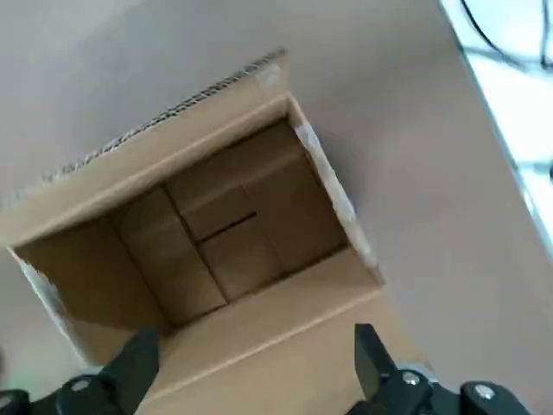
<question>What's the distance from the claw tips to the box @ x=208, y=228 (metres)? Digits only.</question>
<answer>0.408</answer>
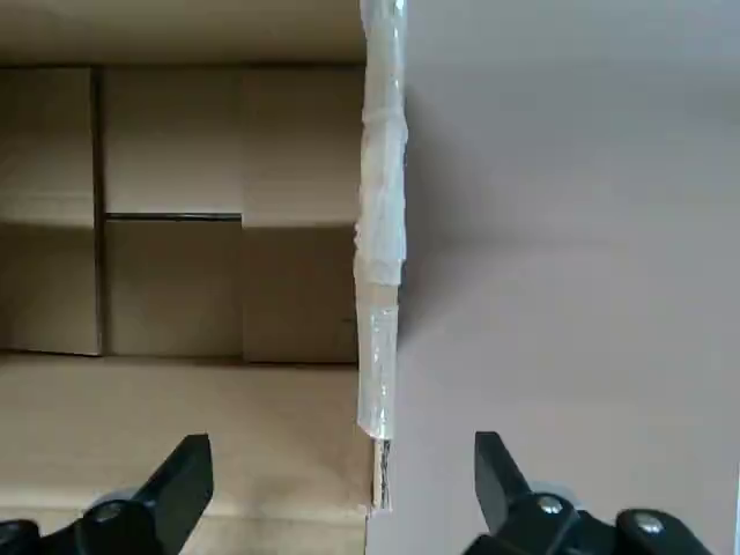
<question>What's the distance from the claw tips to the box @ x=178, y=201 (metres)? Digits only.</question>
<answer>0.265</answer>
